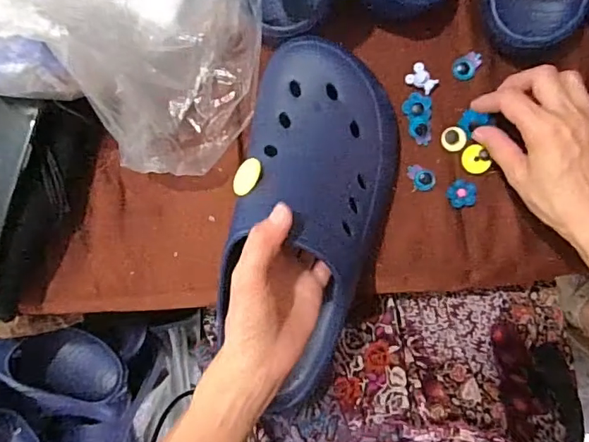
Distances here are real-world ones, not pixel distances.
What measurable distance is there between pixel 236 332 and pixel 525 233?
0.882 ft

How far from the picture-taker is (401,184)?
1.468ft

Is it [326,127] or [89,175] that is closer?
[326,127]

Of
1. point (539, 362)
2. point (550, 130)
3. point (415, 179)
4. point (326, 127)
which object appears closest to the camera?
point (550, 130)

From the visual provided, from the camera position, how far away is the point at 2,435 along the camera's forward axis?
686 mm

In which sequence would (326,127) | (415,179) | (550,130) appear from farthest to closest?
(415,179) → (326,127) → (550,130)

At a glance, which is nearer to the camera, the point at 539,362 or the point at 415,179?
the point at 415,179

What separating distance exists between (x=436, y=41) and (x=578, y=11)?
0.11 m

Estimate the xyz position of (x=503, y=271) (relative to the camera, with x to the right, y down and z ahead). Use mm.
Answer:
(188, 45, 448)

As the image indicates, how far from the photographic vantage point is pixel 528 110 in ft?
1.21

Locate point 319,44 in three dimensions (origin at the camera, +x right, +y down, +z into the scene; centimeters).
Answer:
(2.0, -14.0, 40.6)

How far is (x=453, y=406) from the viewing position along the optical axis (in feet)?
1.43

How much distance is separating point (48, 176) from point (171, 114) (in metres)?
0.12

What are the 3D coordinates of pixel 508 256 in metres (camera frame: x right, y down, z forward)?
(0.191, 0.032, 0.444)

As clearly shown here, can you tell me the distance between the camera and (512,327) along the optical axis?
0.50 metres

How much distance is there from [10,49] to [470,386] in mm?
441

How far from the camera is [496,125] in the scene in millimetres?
421

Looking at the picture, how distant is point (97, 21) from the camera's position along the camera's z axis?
352mm

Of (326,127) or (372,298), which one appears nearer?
(326,127)

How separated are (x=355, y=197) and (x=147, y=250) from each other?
203 mm

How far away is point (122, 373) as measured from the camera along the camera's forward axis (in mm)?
732

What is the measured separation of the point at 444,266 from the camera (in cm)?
45.2
